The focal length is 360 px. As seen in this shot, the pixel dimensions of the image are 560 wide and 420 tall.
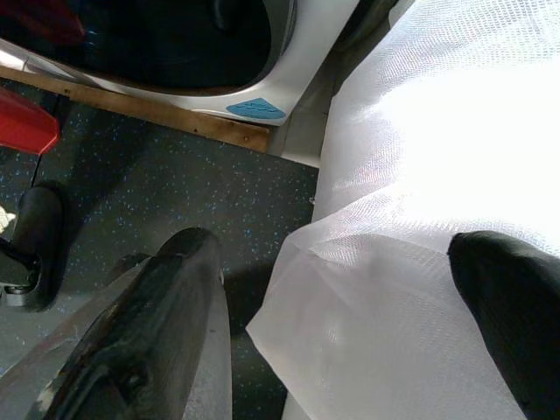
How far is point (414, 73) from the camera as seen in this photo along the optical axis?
184 millimetres

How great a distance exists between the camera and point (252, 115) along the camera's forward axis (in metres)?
0.64

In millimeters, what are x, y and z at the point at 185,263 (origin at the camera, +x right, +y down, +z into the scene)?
(-20, 12, 75)

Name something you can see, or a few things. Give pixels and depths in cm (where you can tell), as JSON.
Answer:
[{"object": "speckled floor", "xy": [175, 184], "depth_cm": 60.4}, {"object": "white plastic bag", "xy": [420, 175]}]

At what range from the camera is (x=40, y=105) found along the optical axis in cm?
59.0

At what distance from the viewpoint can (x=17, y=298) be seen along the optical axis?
520 mm

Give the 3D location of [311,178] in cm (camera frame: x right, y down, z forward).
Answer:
(5.9, -5.3, 63.2)

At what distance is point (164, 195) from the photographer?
1.971ft

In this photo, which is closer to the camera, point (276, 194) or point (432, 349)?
point (432, 349)

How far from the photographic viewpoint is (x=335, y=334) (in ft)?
0.61

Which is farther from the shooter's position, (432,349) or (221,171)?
(221,171)

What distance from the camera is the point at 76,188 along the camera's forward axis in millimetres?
583

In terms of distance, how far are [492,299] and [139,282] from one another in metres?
0.08

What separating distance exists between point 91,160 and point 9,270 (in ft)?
0.68

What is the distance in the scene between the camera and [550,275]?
0.07 metres

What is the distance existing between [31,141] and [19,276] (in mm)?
207

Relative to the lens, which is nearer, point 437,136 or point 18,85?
point 437,136

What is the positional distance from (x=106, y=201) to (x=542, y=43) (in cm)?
60.5
